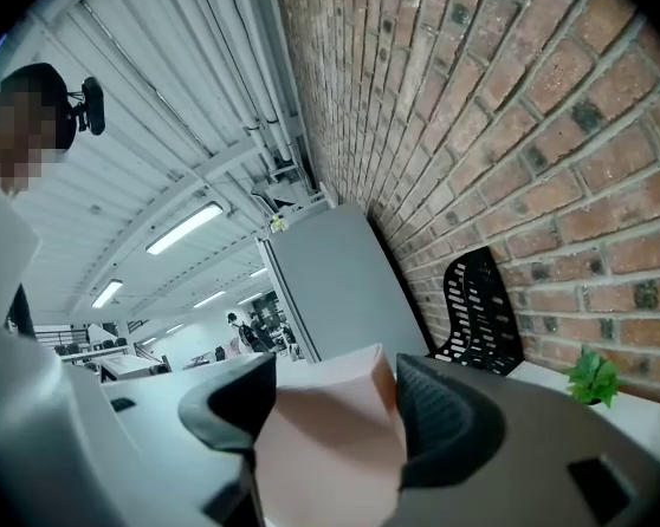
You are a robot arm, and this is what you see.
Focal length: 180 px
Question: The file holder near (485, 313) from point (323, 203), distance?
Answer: roughly 144.5 centimeters

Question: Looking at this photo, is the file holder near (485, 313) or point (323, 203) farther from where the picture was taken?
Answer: Point (323, 203) is the farther one.

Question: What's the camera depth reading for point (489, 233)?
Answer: That's 30.2 centimeters.

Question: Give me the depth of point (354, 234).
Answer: Around 84.0 centimeters.

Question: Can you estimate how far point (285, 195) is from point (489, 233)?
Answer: About 217.4 centimeters.

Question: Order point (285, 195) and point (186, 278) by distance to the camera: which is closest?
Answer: Point (285, 195) is in front.

